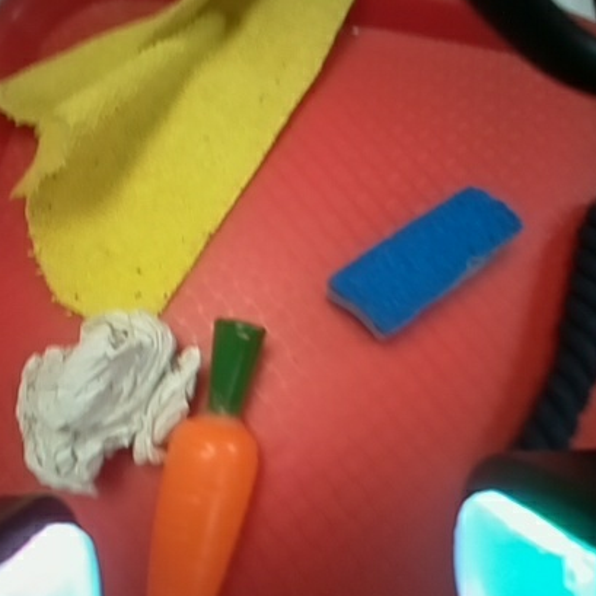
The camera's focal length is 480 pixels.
How wide should I open the fingers to get around the blue sponge seen at (417, 264)?
[A] 3.9cm
[B] 7.7cm
[C] 2.7cm
[D] 5.4cm
-> [C] 2.7cm
Quick one: depth of the yellow cloth seen at (159, 115)?
[A] 33.6cm
[B] 10.9cm
[C] 19.2cm
[D] 58.9cm
-> [C] 19.2cm
How far away from the viewer does the blue sponge seen at (417, 264) sit?
[A] 8.1cm
[B] 16.9cm
-> [B] 16.9cm
Determine the length of the blue sponge seen at (417, 264).
[A] 6.8cm
[B] 23.5cm
[C] 3.7cm
[D] 12.6cm
-> [A] 6.8cm
From where this photo was taken, how far away is the orange carrot seen at (210, 468)?
[A] 31.9cm
[B] 14.9cm
-> [B] 14.9cm
Give me the depth of the white rag seen at (110, 392).
[A] 14.0cm
[B] 29.3cm
[C] 6.6cm
[D] 61.5cm
-> [A] 14.0cm
